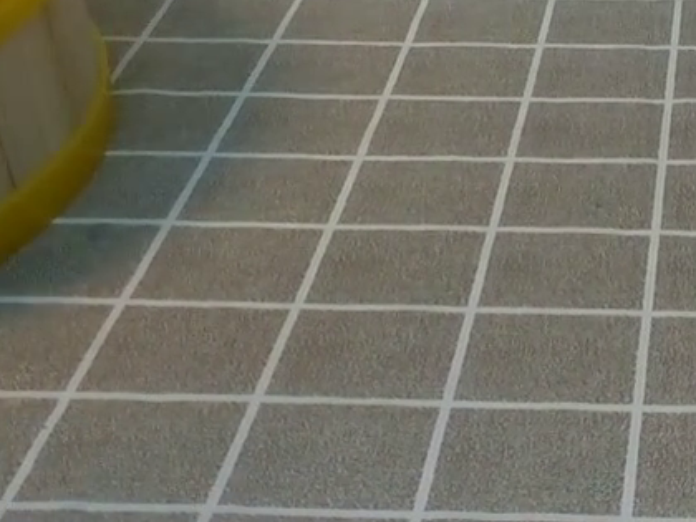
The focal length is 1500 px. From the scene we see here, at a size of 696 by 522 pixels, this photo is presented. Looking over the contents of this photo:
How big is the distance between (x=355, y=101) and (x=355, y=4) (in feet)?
0.261

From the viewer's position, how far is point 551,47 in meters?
0.522

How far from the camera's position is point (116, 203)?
1.534 feet

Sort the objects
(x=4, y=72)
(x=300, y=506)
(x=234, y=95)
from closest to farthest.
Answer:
(x=300, y=506) < (x=4, y=72) < (x=234, y=95)

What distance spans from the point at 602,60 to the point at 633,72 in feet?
0.047

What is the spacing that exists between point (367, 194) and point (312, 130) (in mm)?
48

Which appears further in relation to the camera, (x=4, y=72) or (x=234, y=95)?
(x=234, y=95)

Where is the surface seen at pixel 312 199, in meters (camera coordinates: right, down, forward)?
(-0.010, -0.018, 0.455)

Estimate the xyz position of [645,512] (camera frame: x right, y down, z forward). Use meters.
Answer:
(0.064, 0.055, 0.322)

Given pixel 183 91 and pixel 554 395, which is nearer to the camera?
pixel 554 395

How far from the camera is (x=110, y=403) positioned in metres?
0.383

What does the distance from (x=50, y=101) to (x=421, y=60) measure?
0.130 meters

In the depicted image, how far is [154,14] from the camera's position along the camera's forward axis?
58.3 centimetres

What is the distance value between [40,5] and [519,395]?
0.583 feet

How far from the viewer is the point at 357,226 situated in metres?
0.439

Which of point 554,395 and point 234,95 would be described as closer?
point 554,395

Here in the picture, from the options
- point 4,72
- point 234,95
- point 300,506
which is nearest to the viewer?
point 300,506

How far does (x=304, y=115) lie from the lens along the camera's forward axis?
0.500m

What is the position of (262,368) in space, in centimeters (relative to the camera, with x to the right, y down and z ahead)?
(-2.1, 2.7, 38.7)

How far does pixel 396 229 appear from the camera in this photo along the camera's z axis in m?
0.434

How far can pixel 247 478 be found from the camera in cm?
35.2

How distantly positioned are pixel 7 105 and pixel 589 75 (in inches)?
7.21

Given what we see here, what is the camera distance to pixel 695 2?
537mm
